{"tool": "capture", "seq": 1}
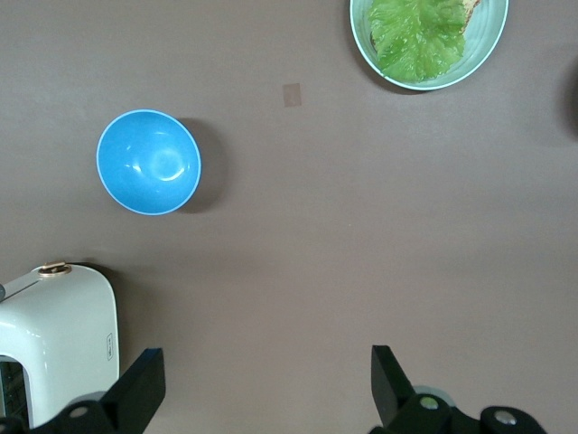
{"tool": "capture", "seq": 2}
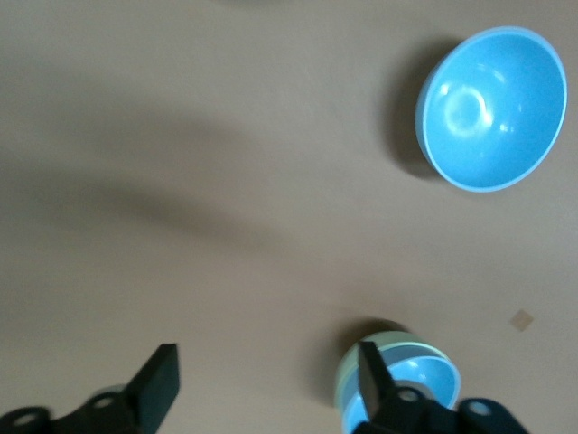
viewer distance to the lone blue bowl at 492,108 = 339 mm
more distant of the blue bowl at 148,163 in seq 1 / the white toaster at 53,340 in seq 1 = the blue bowl
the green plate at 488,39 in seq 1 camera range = 450 mm
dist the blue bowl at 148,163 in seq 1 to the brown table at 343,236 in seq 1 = 300 mm
